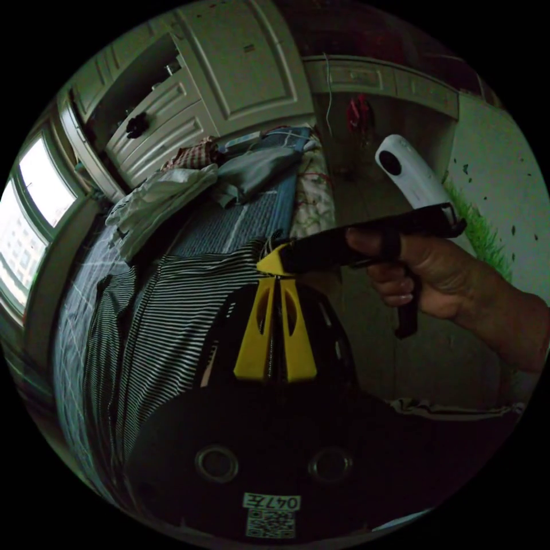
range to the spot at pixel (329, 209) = 36.1 cm
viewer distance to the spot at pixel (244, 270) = 30.0 cm
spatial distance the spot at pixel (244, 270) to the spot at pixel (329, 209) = 25.1 cm
